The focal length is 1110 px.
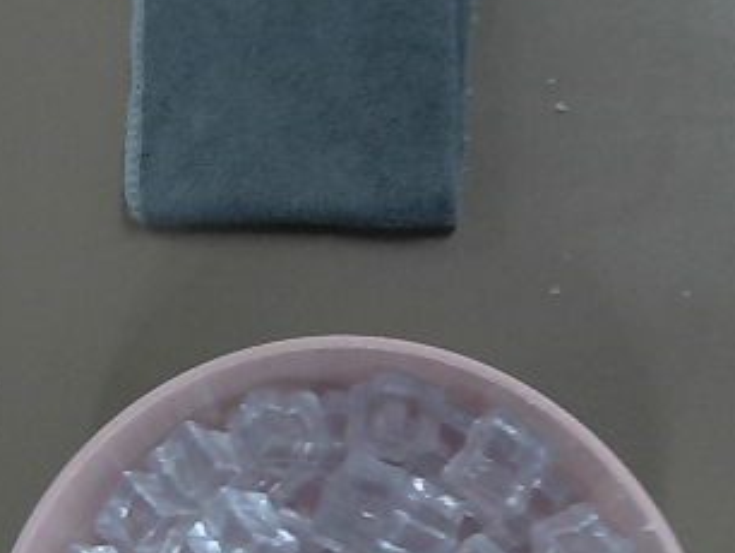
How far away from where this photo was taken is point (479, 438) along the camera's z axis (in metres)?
0.250

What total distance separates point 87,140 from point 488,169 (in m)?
0.125

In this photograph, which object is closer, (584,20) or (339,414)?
(339,414)

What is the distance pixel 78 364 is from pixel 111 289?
2.5cm

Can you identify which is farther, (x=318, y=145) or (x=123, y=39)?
(x=123, y=39)

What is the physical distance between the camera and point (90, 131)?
35.3cm

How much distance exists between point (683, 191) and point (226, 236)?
139 mm

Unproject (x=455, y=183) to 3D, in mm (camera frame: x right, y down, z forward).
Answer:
(26, -27, 327)

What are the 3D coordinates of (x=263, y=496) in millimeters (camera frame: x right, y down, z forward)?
(-25, 53, 267)

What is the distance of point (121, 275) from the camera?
0.345 meters

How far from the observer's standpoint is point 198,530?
0.263 m

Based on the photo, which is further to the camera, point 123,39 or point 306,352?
point 123,39

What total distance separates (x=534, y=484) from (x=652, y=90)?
143 mm

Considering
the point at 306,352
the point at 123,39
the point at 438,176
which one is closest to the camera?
the point at 306,352

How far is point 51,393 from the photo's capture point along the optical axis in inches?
13.40

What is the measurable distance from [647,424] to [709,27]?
0.400ft

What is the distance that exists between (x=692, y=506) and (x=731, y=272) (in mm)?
70

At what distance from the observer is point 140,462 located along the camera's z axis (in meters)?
0.251

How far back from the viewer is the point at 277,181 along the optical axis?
1.092 ft

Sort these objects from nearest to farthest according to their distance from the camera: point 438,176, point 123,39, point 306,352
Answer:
point 306,352
point 438,176
point 123,39

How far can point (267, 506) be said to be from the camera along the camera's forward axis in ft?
0.861

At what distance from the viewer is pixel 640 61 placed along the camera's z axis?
1.112ft

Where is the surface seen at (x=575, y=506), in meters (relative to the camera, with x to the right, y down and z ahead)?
(0.047, 0.052, 0.249)
